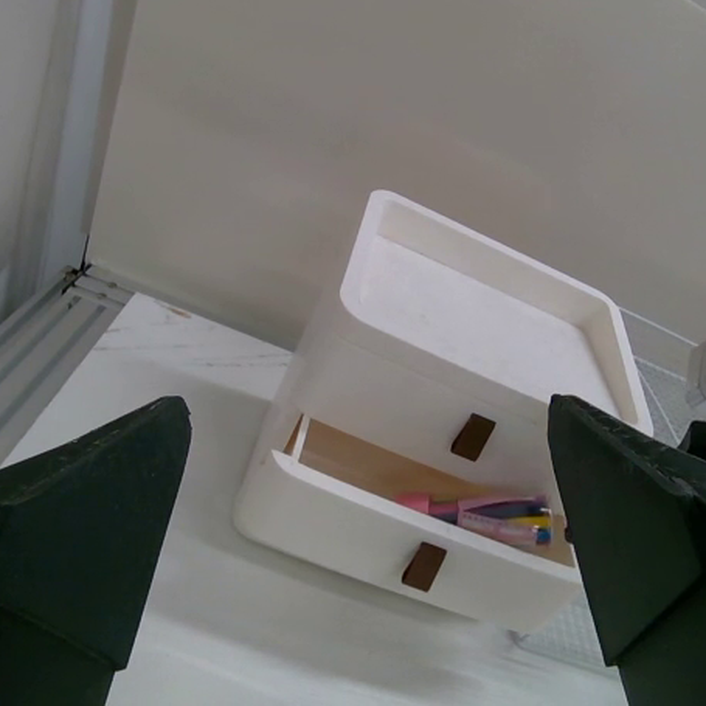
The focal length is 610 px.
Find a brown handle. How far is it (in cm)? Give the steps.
Location: (419, 574)
Endpoints: (414, 587), (433, 545)
Size in the image = √((433 - 414)² + (587 - 545)²) = 46 px
Real size ≈ 3.4 cm
Distance from the camera = focal length × real size / size in the image = 610 × 3.4 / 46 = 45.1 cm
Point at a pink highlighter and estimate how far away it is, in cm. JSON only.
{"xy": [495, 519], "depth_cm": 45.7}
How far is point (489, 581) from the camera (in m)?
0.46
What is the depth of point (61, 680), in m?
0.09
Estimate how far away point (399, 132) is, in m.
0.66
